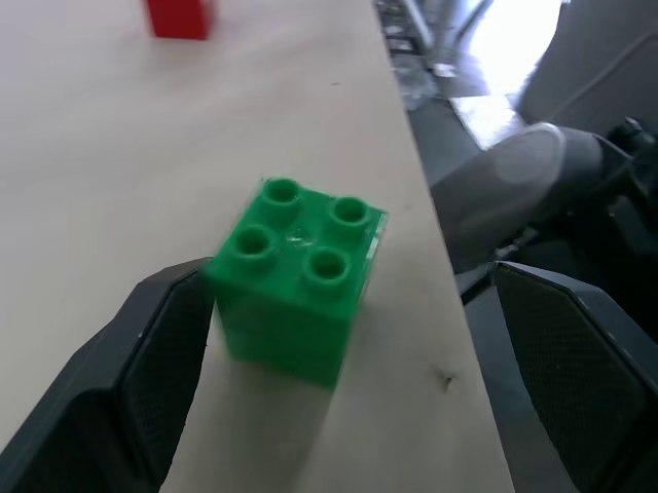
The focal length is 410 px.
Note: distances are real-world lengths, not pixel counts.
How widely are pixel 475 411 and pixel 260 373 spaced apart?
6.0cm

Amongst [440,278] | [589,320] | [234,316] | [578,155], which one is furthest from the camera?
[578,155]

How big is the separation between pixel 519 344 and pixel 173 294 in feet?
0.243

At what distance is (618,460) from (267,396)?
0.077 metres

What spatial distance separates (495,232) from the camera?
1.345ft

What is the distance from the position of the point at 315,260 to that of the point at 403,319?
0.168 feet

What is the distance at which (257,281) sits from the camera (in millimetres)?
83

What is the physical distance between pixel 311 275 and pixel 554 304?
0.047 metres

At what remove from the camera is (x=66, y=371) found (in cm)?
6.0

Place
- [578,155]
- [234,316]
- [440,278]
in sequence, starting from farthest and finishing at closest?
[578,155], [440,278], [234,316]

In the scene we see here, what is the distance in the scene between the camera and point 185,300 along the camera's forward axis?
8.1 centimetres

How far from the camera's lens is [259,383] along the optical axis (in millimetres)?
110

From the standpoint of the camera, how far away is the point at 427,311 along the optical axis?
12.8cm

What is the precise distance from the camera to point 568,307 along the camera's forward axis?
7.2cm

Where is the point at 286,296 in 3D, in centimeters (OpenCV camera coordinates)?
(-0.9, 1.0, 8.2)

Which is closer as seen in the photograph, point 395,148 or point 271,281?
point 271,281

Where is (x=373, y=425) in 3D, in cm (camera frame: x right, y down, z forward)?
(1.2, 4.7, 10.6)

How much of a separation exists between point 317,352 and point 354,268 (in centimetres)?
2.4

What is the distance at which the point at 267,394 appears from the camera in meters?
0.109

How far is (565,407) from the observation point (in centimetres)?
7.1

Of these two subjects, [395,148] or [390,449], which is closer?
[390,449]

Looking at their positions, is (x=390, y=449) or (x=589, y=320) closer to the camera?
(x=589, y=320)

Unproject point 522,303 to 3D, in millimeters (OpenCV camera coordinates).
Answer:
(43, 12, 90)
